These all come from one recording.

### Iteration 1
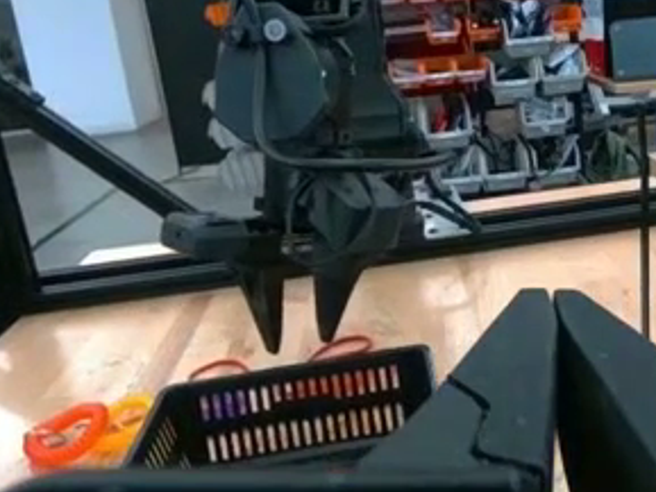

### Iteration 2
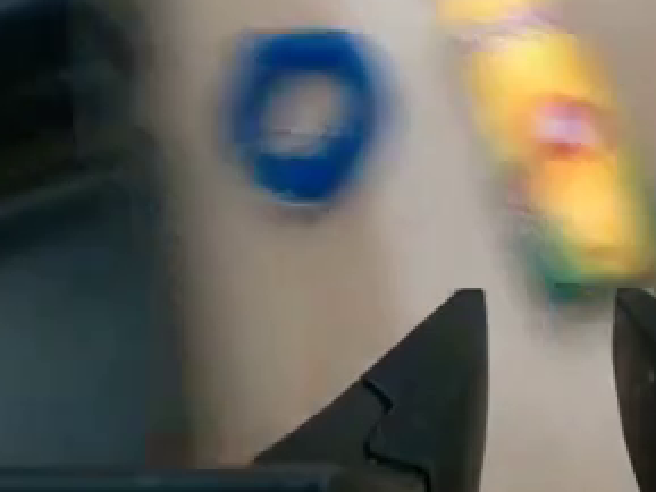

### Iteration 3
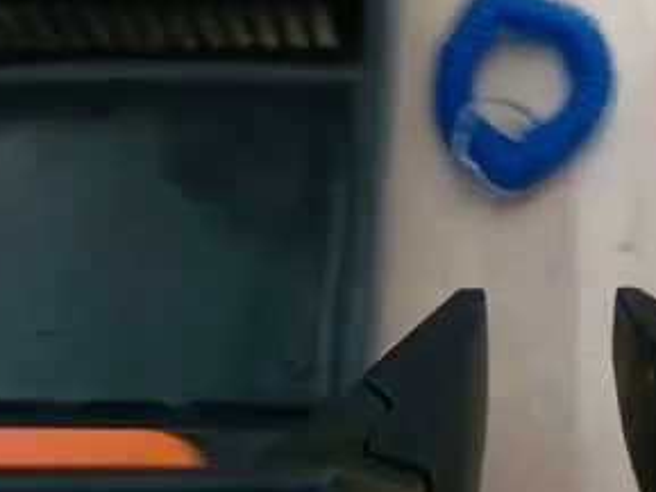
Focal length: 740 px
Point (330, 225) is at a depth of 0.6 ft.
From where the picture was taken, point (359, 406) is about 0.2 ft away.
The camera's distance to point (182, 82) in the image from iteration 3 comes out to 0.6 ft.
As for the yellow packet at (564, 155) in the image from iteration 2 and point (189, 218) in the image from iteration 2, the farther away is point (189, 218) in the image from iteration 2.
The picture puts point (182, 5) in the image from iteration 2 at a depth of 0.8 ft.
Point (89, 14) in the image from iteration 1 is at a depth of 15.8 ft.
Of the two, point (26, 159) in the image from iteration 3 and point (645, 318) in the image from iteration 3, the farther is point (26, 159) in the image from iteration 3.
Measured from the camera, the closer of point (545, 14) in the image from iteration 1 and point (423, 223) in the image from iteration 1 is point (423, 223) in the image from iteration 1.
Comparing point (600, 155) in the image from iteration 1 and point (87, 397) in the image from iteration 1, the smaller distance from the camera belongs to point (87, 397) in the image from iteration 1.
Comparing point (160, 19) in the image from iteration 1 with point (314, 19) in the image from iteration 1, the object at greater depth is point (160, 19) in the image from iteration 1.
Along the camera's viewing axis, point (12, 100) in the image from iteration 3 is 0.7 ft out.
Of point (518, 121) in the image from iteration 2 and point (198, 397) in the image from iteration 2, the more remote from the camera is point (198, 397) in the image from iteration 2.
